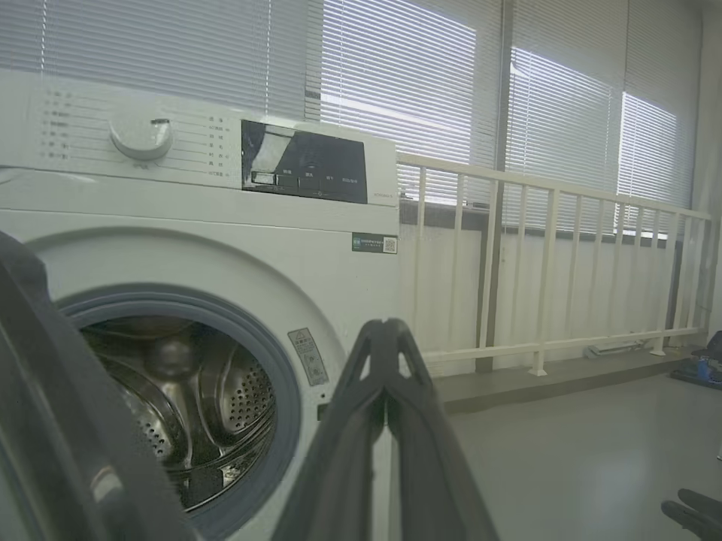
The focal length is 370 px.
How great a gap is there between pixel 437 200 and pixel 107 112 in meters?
1.13

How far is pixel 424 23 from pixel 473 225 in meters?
0.78

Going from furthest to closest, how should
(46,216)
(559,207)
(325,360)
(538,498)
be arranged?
(559,207) > (538,498) > (325,360) > (46,216)

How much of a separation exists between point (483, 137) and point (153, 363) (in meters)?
1.36

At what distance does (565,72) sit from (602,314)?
110.6 cm

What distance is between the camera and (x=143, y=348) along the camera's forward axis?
68.3cm

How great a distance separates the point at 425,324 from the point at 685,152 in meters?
1.86

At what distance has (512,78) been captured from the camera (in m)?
1.49

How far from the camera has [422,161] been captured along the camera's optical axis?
1.26m

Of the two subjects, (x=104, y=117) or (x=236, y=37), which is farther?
(x=236, y=37)

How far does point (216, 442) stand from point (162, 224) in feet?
1.74

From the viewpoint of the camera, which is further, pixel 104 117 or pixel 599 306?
pixel 599 306

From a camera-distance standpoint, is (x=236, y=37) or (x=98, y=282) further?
(x=236, y=37)

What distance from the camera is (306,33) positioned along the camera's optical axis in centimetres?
122.3

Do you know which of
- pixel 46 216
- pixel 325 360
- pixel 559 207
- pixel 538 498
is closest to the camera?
pixel 46 216

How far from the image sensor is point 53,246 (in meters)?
0.36

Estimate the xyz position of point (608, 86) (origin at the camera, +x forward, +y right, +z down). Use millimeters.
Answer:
(1657, 1194, -893)

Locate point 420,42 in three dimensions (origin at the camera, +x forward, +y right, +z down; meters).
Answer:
(1.347, 0.222, -0.856)

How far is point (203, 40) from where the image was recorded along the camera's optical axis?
113.0cm

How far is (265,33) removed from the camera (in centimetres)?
118.3

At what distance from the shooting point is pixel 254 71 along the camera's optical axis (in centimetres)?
118.8

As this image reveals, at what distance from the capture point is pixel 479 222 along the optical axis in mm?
1416

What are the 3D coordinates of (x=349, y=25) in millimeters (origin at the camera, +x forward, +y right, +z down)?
(1260, -41, -850)
